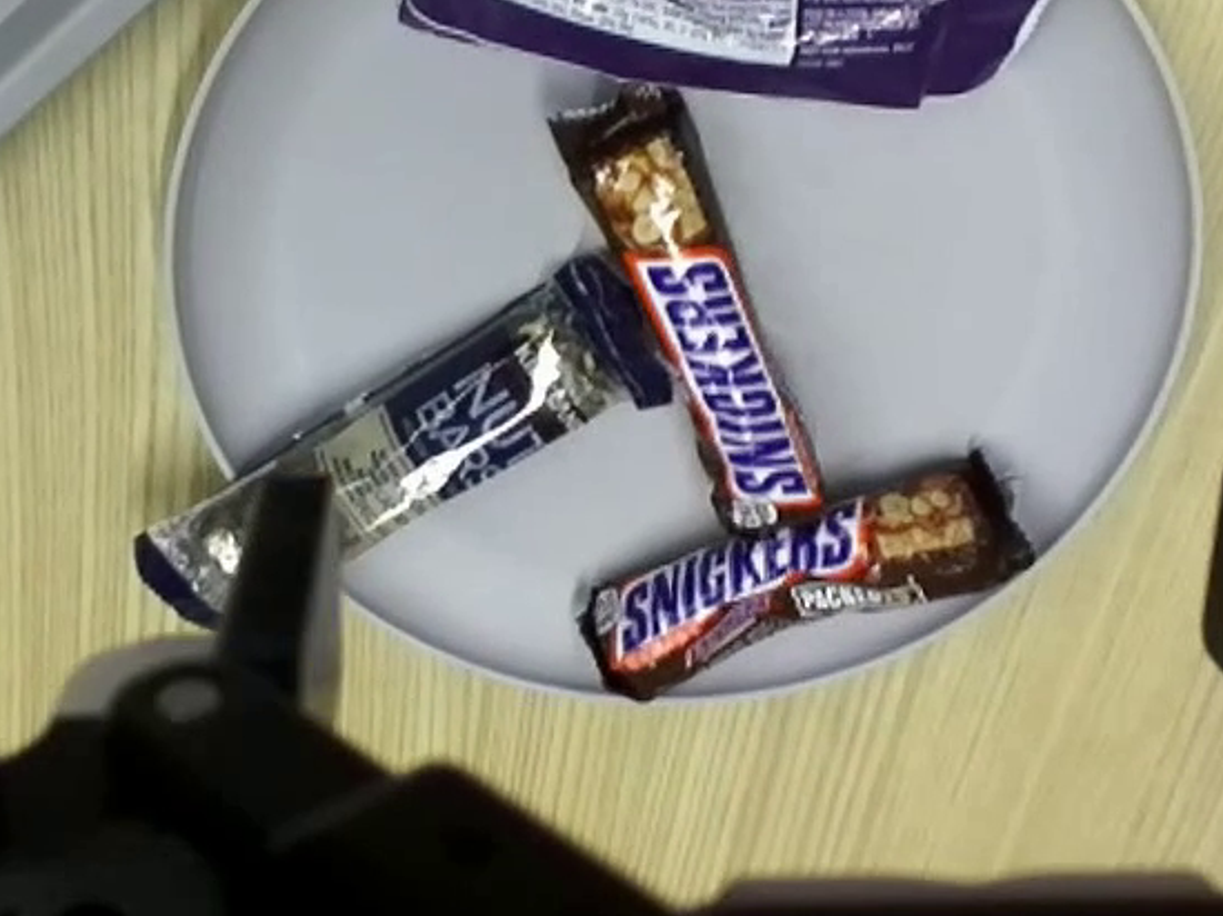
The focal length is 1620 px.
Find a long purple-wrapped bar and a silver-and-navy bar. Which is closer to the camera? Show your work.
Long purple-wrapped bar: pixel (710, 1), depth ≈ 37.2 cm
Silver-and-navy bar: pixel (423, 436), depth ≈ 43.1 cm
Comparison: 37.2 < 43.1
Answer: long purple-wrapped bar
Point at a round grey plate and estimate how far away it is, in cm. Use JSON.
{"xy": [988, 274], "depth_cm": 42.6}
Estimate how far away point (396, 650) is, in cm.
50.2
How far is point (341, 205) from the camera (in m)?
0.427
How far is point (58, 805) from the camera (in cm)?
10.9
